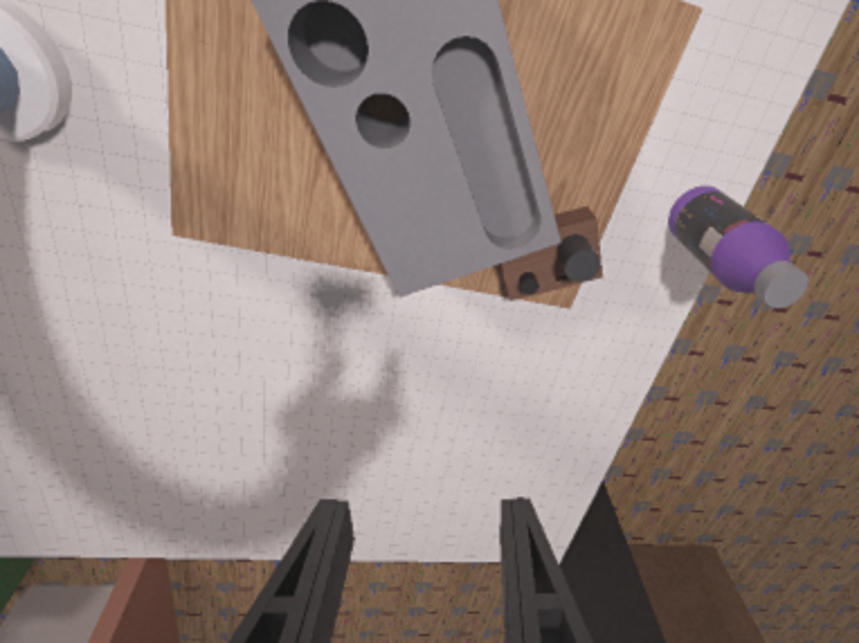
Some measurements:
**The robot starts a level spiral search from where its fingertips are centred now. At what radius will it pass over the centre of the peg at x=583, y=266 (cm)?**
16.1

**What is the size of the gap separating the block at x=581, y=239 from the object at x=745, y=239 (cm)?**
7.0

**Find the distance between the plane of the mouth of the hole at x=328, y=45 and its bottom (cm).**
6.0

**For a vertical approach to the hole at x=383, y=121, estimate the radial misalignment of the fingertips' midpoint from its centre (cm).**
2.6

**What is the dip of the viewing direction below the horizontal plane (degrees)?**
55

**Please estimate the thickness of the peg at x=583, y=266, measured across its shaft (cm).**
2.9

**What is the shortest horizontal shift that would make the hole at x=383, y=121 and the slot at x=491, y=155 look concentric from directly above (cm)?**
7.2

